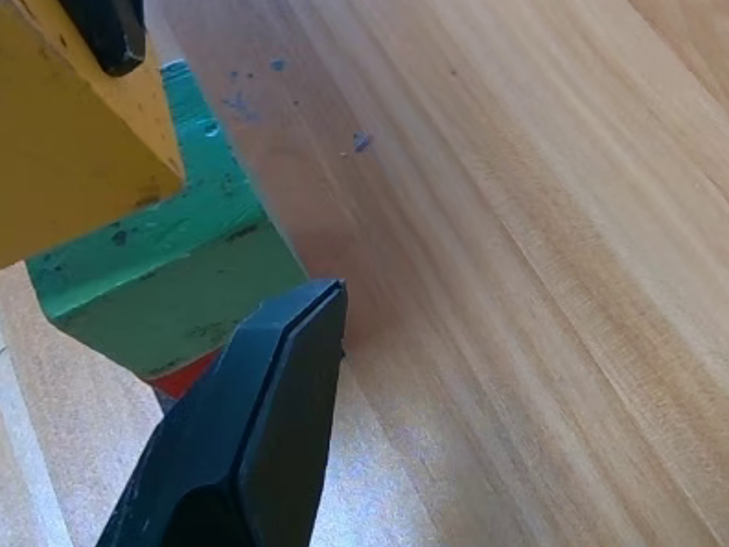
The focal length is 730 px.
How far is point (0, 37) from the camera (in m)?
0.07
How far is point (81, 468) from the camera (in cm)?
18.4
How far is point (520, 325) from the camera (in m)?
0.20
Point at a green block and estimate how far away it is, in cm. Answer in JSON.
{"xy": [157, 286], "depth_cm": 12.6}
